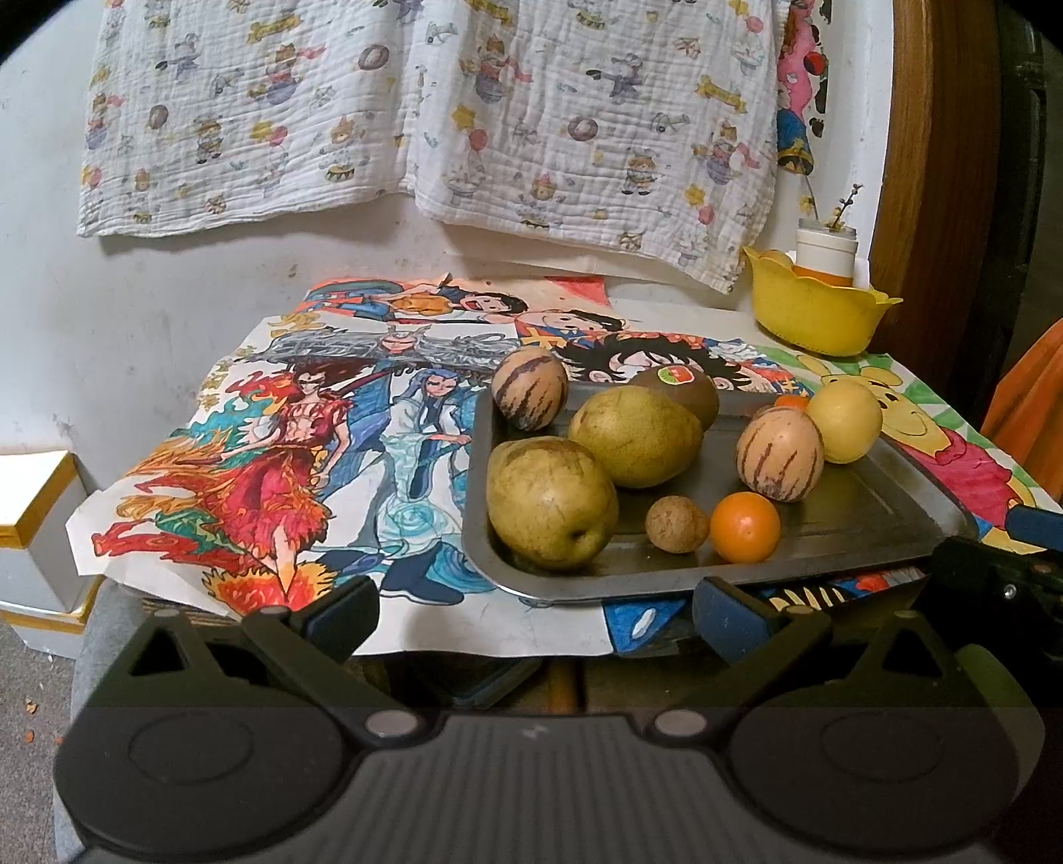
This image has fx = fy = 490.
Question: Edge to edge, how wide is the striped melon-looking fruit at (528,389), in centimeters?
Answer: 4.9 centimeters

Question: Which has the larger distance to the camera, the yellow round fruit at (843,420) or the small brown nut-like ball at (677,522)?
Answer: the yellow round fruit

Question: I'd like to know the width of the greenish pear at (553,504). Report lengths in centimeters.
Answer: 5.2 centimeters

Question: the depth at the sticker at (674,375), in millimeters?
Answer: 285 millimeters

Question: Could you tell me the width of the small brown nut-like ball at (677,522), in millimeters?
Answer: 26 millimeters

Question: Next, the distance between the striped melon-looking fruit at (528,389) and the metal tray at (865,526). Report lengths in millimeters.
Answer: 221 millimeters

